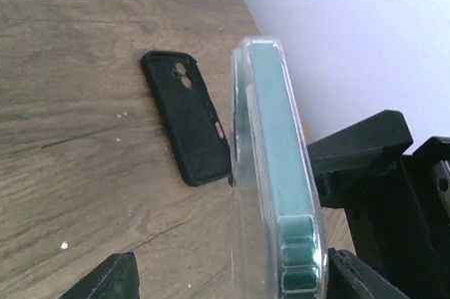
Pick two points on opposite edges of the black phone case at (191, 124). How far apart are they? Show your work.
Real size ~ 15.3 cm
Edges: (165, 51), (212, 180)
Apparent size = sqrt((212 - 165)**2 + (180 - 51)**2) = 137 px
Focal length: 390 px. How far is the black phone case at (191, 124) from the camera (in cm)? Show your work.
Depth = focal length * real size / apparent size = 390 * 15.3 / 137 = 43.6 cm
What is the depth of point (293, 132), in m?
0.086
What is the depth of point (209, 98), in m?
0.455
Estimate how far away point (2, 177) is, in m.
0.269
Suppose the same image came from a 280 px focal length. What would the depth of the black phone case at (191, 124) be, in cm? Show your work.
Depth = focal length * real size / apparent size = 280 * 15.3 / 137 = 31.3 cm
